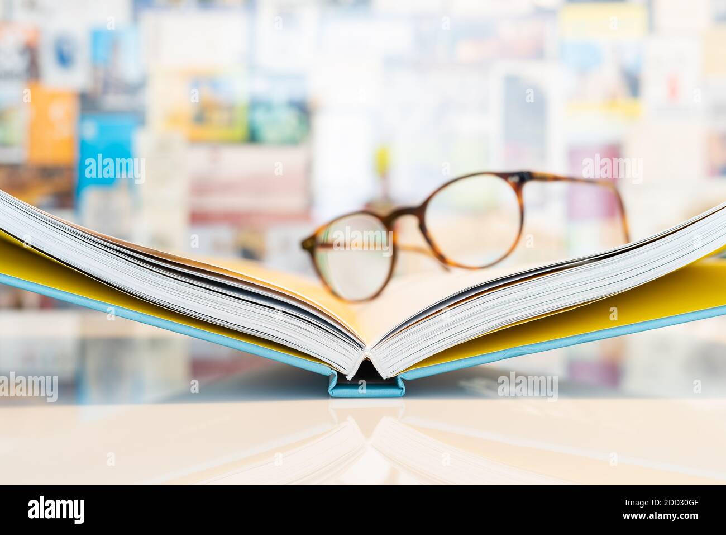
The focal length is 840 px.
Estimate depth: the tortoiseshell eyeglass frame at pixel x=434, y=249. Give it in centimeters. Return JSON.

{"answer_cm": 39.7}

